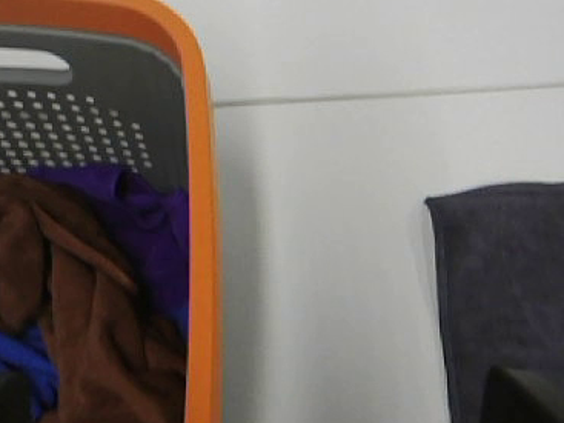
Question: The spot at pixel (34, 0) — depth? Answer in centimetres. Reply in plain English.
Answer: The range from the camera to the spot at pixel (34, 0) is 33 cm.

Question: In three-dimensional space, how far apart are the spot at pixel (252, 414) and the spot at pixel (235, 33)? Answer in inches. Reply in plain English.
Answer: A string stretched from the spot at pixel (252, 414) to the spot at pixel (235, 33) would measure 11 in.

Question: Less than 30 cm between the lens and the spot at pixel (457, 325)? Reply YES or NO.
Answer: NO

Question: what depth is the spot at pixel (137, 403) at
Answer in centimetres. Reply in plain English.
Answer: From the lens, the spot at pixel (137, 403) is about 36 cm away.

